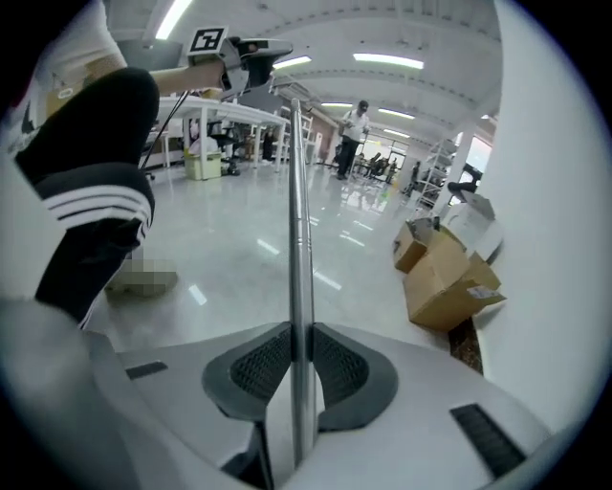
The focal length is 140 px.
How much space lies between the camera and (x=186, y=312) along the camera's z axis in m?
0.25

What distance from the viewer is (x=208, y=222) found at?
1.827ft

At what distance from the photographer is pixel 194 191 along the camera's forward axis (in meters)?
0.84

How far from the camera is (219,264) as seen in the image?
387 mm

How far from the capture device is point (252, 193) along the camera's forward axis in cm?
94.3

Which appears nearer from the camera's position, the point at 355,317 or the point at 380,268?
the point at 355,317

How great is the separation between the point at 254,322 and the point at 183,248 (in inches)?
14.40

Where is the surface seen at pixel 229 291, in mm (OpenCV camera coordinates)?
(-187, 109, 327)

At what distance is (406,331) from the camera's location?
1.112 ft

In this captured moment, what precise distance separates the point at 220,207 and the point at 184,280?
504 millimetres

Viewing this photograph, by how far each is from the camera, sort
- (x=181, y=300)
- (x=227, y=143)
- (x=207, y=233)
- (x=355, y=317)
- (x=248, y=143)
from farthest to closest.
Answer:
(x=248, y=143), (x=227, y=143), (x=207, y=233), (x=355, y=317), (x=181, y=300)

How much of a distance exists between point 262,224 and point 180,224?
371 mm

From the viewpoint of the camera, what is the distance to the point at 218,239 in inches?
18.80

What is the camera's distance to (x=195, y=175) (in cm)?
102.7

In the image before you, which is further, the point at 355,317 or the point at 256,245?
the point at 256,245

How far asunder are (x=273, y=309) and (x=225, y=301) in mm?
115

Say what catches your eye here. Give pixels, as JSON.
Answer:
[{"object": "pole", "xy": [298, 211]}]

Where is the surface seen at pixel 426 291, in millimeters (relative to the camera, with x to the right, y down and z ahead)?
(372, 135, 355)
